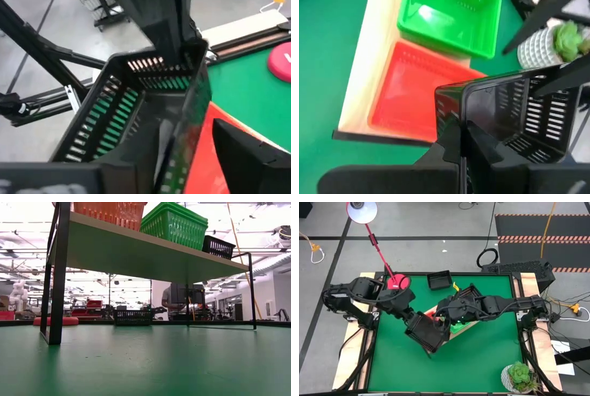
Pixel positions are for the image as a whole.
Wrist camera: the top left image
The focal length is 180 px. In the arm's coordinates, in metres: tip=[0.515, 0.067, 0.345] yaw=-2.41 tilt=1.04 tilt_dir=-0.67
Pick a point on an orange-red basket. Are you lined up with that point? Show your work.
Orange-red basket: pixel (205, 160)
Going straight down, the gripper lands at: (185, 125)
Offset right in the picture ≈ -0.003 m
Offset up in the picture ≈ 0.037 m (measured in the arm's xy plane; from this camera angle, the point appears below the landing spot)
Picture right, in the arm's axes = (cos(yaw), sin(yaw)) = (cos(-2.41), sin(-2.41)) = (-0.744, -0.668)
Picture up, in the arm's axes = (-sin(yaw), cos(yaw)) = (0.668, -0.744)
Move = offset right · picture right + offset up · picture up = -0.003 · (-0.744, -0.668) + 0.037 · (0.668, -0.744) = (0.027, -0.026) m
Target = tip + move = (0.515, 0.067) + (0.027, -0.026) = (0.542, 0.041) m
Distance to move = √(0.027² + (-0.026)²) = 0.037 m
Lined up (within 0.02 m)? 0.037 ≥ 0.02, so no
